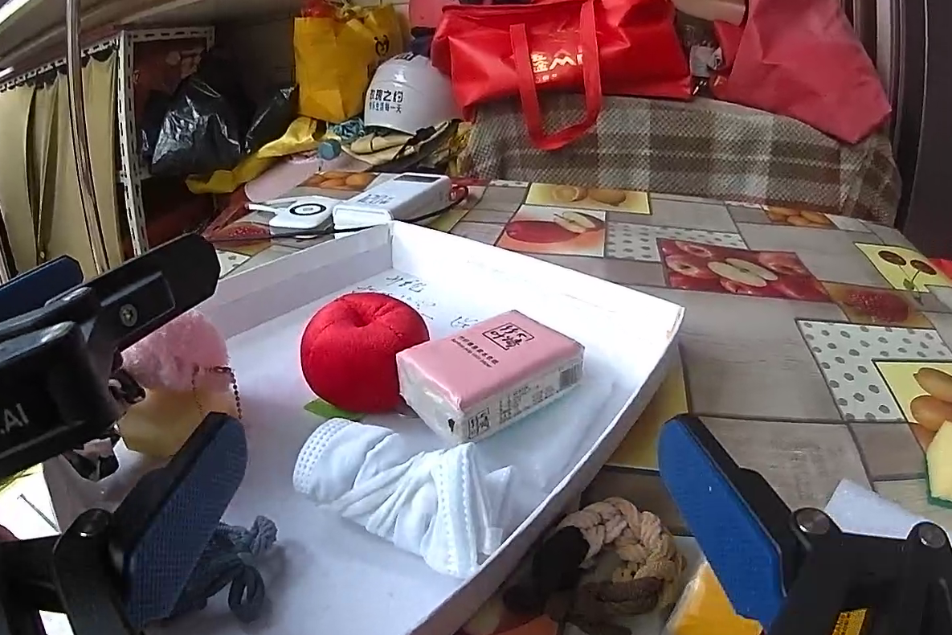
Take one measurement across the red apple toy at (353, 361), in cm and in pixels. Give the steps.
Real size ≈ 6.6 cm
Endpoints: (334, 406), (384, 292)
Size in the image = √((384 - 334)² + (406 - 292)²) = 124 px
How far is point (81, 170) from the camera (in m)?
0.715
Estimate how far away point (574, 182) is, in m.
0.776
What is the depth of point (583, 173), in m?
0.755
